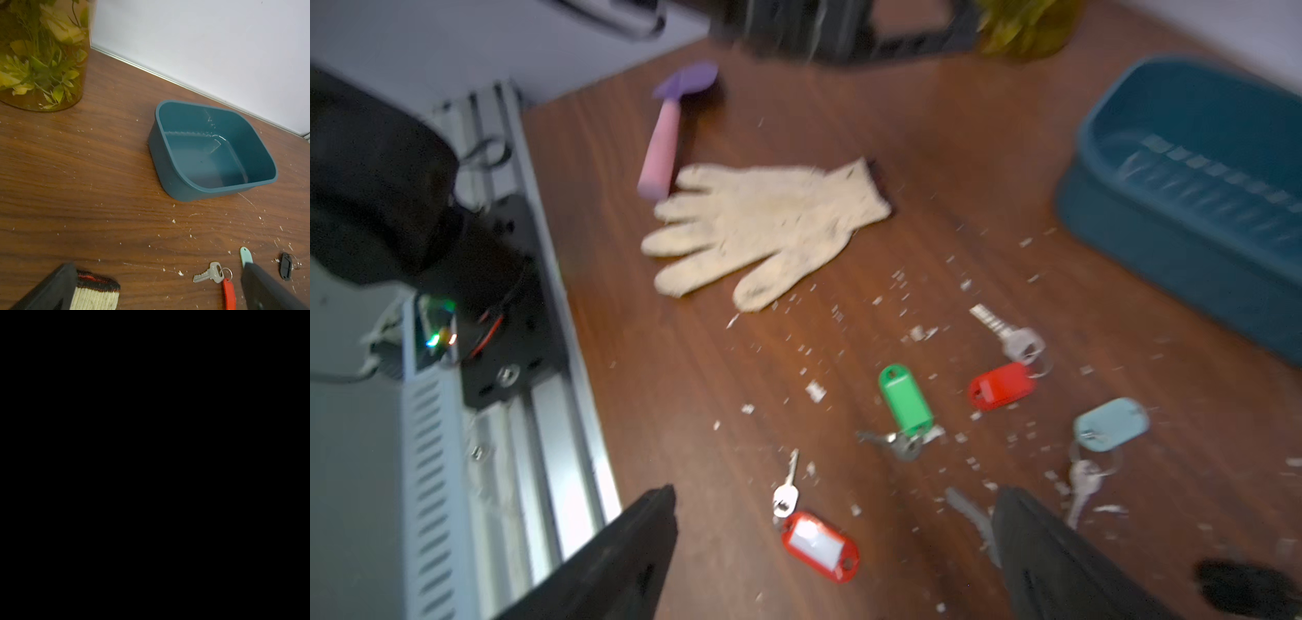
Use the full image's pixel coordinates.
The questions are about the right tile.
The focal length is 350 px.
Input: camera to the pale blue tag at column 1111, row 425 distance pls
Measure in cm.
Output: roughly 22.8 centimetres
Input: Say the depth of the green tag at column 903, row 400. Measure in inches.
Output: roughly 9.6 inches
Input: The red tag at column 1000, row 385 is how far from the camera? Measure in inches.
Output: roughly 9.4 inches
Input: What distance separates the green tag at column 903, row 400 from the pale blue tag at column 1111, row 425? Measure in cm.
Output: roughly 13.4 centimetres
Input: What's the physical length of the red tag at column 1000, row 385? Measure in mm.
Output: roughly 44 millimetres
